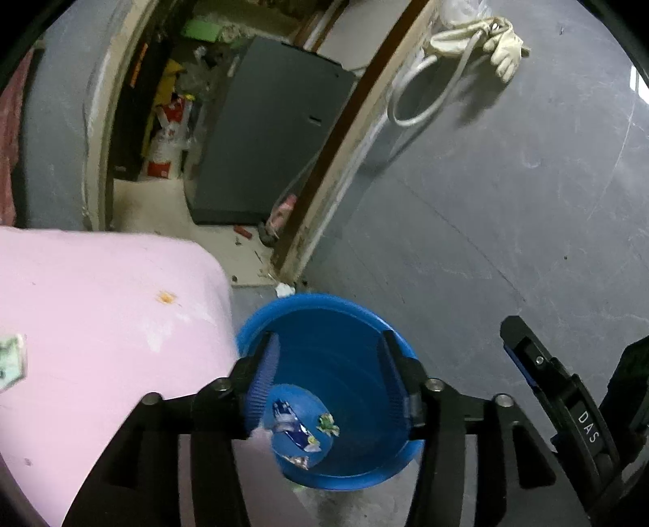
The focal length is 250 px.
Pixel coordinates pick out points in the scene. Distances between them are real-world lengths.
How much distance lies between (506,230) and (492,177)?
13.7cm

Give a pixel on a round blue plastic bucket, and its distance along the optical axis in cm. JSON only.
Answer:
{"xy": [389, 458], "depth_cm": 22.9}

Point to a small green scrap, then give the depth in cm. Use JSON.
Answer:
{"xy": [327, 424], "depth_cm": 45.6}

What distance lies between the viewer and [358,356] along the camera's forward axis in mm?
403

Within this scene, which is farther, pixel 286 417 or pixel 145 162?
pixel 145 162

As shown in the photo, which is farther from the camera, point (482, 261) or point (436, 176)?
point (436, 176)

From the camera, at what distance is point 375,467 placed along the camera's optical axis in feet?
0.697

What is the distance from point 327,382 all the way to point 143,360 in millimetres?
417

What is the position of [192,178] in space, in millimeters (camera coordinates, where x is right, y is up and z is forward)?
(-610, 432, 965)

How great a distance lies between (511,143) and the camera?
1.389 feet

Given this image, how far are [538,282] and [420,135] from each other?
53.5 centimetres

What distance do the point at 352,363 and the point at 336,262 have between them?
1.857 feet

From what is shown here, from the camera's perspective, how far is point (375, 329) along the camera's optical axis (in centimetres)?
37.4

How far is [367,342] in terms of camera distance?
385 mm

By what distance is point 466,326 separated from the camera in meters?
0.550

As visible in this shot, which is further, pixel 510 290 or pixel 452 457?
pixel 510 290

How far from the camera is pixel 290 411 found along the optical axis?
452 mm

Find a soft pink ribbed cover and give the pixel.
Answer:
(101, 324)

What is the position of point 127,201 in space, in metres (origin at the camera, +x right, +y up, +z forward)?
(-0.974, 0.351, 0.895)

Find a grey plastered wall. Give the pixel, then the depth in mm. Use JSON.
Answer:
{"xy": [506, 202], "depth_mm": 460}

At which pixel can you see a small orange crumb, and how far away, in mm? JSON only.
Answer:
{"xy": [166, 298], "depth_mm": 151}

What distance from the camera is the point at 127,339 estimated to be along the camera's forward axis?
0.374ft
